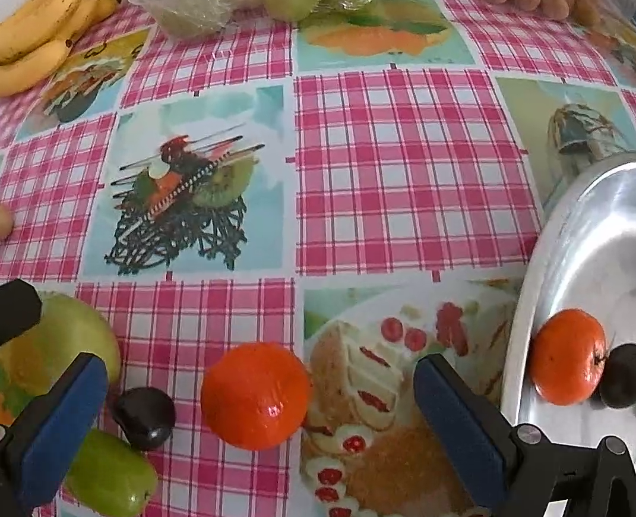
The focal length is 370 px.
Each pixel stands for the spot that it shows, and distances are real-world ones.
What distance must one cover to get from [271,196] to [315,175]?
24 mm

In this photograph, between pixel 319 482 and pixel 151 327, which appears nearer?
pixel 319 482

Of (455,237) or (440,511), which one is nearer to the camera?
(440,511)

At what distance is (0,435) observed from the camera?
0.051 meters

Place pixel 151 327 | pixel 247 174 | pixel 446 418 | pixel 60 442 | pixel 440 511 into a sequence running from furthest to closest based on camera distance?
pixel 247 174 > pixel 151 327 > pixel 440 511 > pixel 446 418 > pixel 60 442

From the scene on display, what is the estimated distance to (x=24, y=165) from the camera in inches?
8.26

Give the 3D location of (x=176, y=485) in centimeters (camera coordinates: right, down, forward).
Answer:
(-5.8, 10.2, 13.0)

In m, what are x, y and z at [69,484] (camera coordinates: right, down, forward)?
(-0.100, 0.098, 0.105)

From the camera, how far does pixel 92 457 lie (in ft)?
0.354

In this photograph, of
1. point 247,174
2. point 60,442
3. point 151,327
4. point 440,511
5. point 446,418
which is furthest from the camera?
point 247,174

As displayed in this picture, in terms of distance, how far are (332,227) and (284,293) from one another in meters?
0.037

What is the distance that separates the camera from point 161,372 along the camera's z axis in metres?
0.150

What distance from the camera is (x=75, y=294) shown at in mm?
167

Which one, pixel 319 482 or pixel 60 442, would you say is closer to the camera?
pixel 60 442

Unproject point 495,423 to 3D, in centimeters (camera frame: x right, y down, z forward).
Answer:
(4.5, 4.0, 7.6)

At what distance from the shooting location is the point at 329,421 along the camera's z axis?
5.41 inches

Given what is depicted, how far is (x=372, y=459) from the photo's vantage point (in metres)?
0.130

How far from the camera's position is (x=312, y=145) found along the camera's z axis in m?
0.183

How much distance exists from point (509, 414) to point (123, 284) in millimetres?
181

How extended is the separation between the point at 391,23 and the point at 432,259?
0.571ft

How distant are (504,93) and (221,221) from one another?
0.183m

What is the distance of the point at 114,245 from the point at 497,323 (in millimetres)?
194

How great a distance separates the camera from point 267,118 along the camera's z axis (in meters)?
0.193
